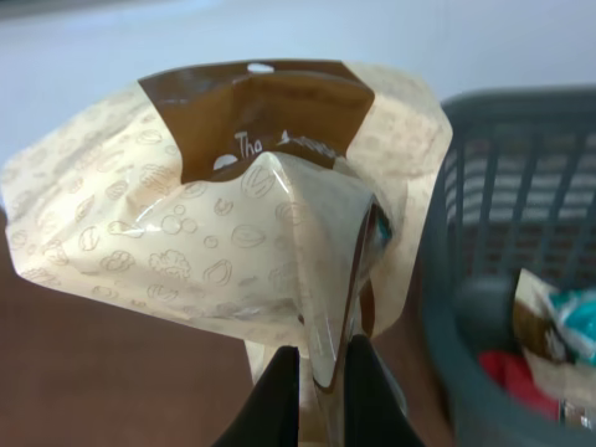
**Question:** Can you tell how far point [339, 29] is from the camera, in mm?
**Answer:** 441 mm

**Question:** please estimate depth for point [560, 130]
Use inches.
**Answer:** 14.1 in

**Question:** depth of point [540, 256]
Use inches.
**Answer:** 18.4 in

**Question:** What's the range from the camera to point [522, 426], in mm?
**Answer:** 190 mm

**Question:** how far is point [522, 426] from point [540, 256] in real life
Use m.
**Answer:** 0.336 m

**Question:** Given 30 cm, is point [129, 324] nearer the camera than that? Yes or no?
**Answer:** no

